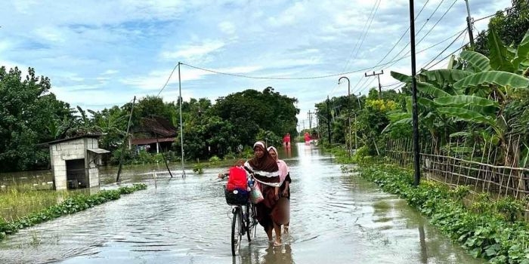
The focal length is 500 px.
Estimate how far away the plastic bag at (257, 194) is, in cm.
835.2
